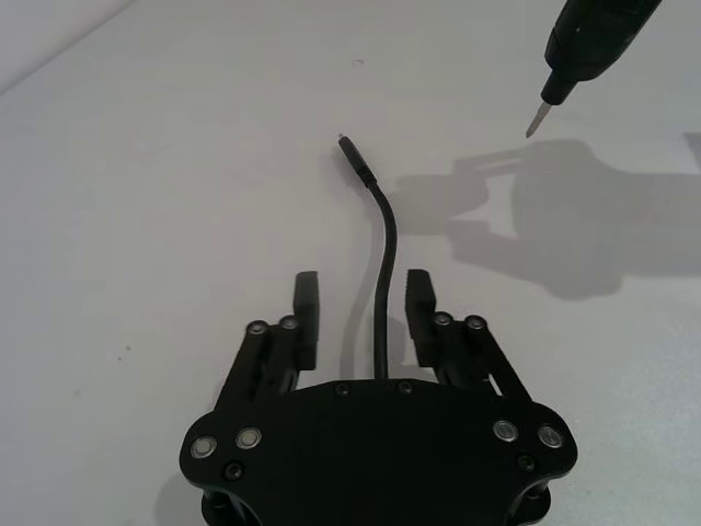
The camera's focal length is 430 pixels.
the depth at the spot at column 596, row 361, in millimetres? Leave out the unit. 177
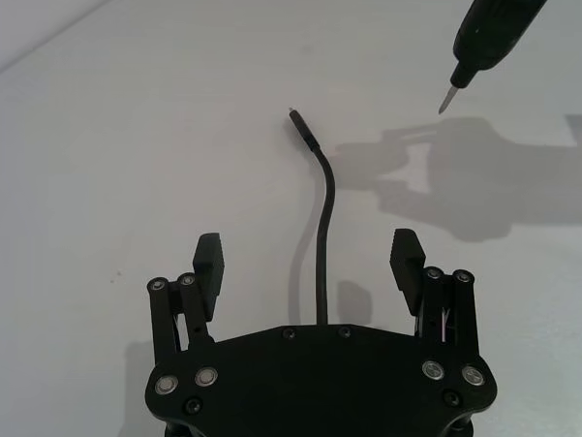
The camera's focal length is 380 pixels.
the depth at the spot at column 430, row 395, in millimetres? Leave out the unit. 98
